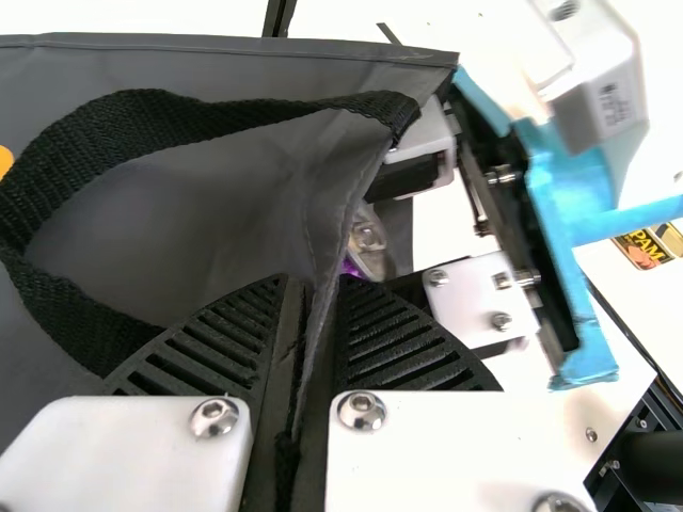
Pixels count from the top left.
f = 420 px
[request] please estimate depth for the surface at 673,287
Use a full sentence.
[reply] The surface at 673,287 lies at roughly 22.8 in from the camera.
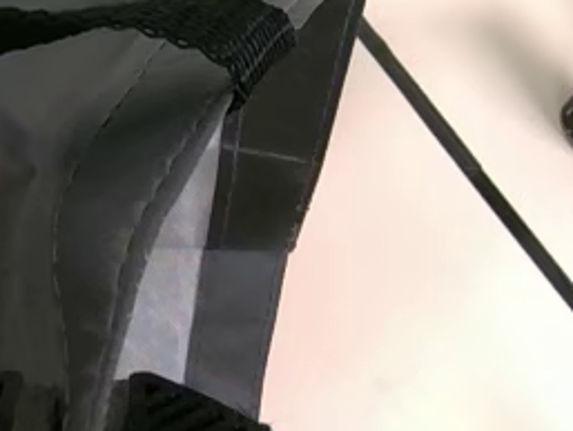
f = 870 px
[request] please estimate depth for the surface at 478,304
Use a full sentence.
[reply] The surface at 478,304 lies at roughly 20.8 in from the camera.
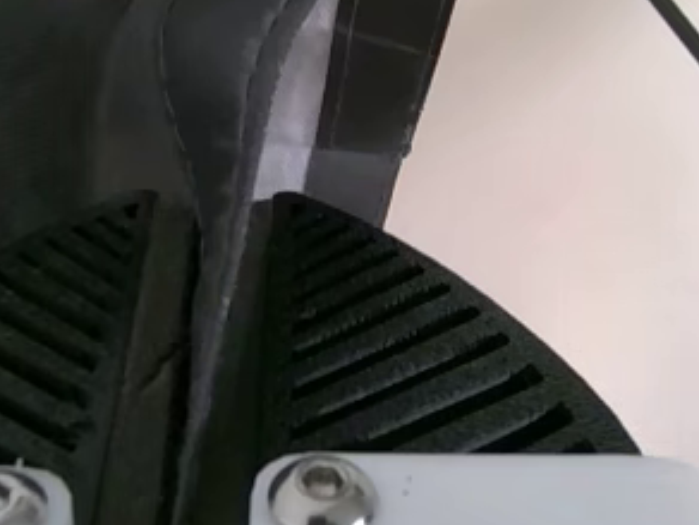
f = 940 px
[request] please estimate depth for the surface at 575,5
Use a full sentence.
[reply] The surface at 575,5 lies at roughly 20.4 in from the camera.
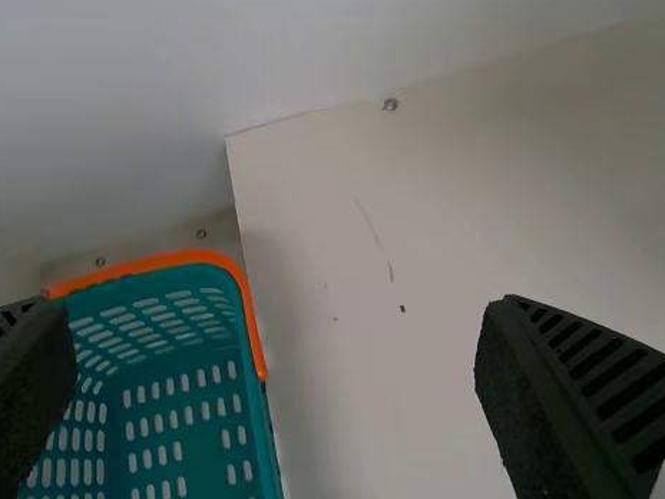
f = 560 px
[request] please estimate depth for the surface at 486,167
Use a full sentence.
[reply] The surface at 486,167 lies at roughly 20.3 in from the camera.
